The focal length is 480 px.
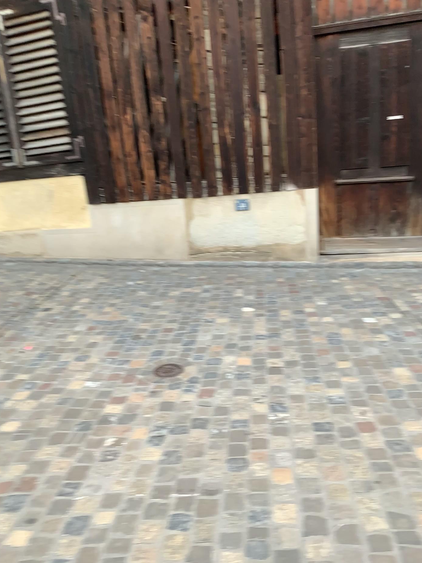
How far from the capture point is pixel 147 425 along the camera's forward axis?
97.2 inches

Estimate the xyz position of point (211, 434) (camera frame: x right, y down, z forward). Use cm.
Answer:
(0, 74, 235)

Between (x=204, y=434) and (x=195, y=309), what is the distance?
1.78 meters

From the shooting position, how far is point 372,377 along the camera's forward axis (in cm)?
272

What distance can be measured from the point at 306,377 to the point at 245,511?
1087mm

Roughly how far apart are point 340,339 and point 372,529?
166cm

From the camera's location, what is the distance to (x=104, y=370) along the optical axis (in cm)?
310

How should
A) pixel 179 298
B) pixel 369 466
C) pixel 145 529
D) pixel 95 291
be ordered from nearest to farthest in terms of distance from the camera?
pixel 145 529, pixel 369 466, pixel 179 298, pixel 95 291

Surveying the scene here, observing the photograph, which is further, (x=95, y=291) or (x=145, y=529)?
(x=95, y=291)

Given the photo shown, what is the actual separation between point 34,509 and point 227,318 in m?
2.13

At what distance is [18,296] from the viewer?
15.1 feet

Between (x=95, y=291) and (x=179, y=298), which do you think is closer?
(x=179, y=298)

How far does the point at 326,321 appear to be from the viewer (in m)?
3.60

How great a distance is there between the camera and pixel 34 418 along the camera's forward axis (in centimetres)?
262

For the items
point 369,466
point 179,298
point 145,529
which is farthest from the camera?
point 179,298

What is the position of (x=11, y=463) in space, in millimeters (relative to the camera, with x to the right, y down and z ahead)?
(-933, 854, 2267)

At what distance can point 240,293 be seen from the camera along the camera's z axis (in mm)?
4384

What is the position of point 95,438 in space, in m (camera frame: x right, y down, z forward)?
(-0.57, 0.78, 2.39)

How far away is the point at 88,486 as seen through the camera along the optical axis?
6.76ft

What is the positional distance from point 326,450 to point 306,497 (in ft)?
1.03

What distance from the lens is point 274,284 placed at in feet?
15.0

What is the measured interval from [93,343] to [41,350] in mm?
366

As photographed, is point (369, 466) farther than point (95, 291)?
No
